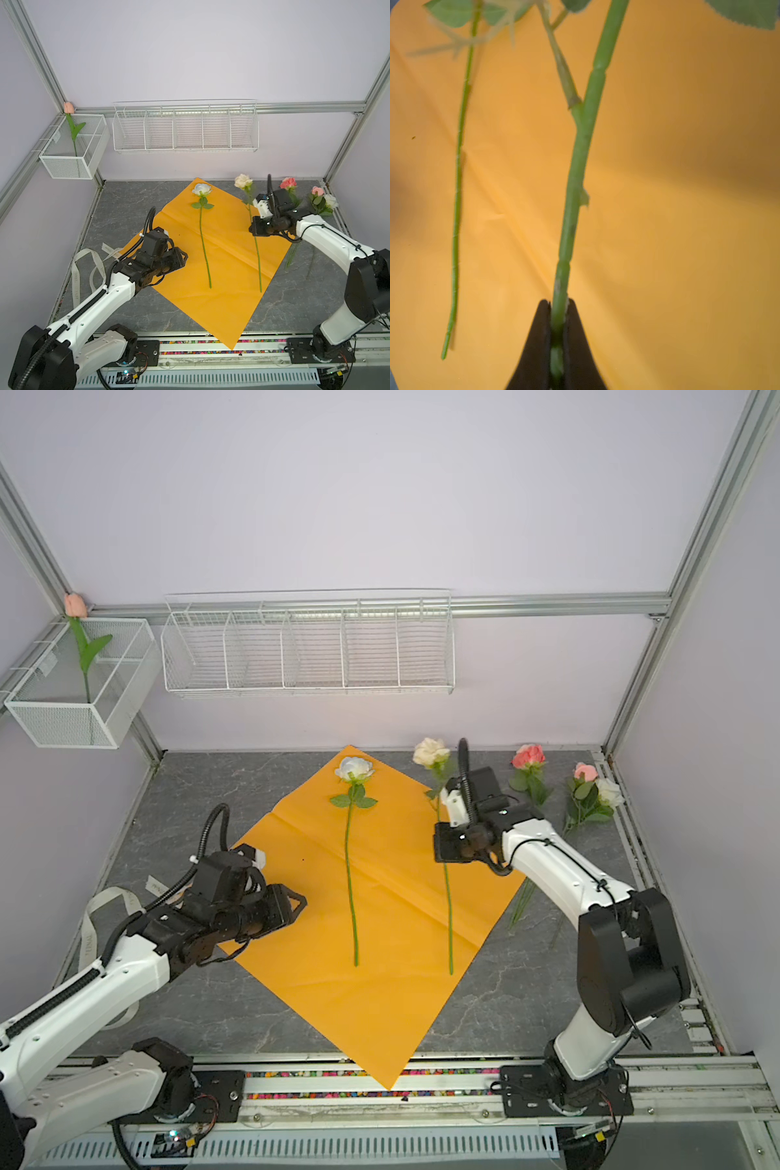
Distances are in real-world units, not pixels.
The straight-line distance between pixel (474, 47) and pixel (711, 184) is 28.5 cm.
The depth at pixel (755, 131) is 18.1 cm.
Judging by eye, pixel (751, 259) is 18.3 cm from the camera.
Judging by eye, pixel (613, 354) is 20.7 cm from the camera.
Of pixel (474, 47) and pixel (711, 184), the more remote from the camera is pixel (474, 47).
